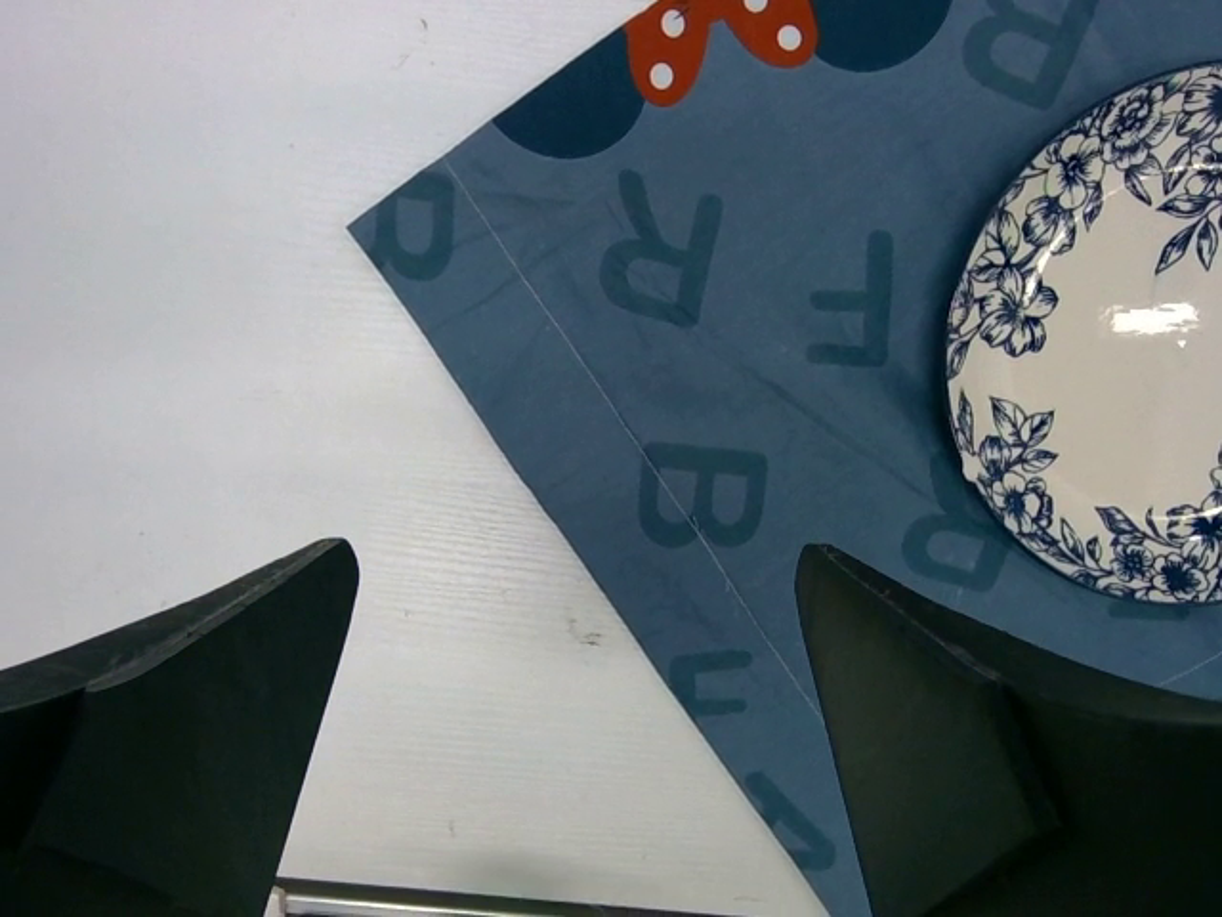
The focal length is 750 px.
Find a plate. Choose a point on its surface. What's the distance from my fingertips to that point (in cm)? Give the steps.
Where the fingertips would meet: at (575, 555), depth ~ 14.9 cm
Plate: at (1083, 333), depth ~ 31.0 cm
Ahead = object depth - fingertip depth = 31.0 - 14.9 = 16.1 cm
Right of the fingertips ~ 20.7 cm
Down from the fingertips ~ -7.4 cm
Distance = sqrt(ahead**2 + right**2 + down**2) = sqrt(16.1**2 + 20.7**2 + (-7.4)**2) = 27.2 cm
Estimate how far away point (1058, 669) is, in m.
0.083
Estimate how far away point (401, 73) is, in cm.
30.2
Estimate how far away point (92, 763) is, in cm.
7.3
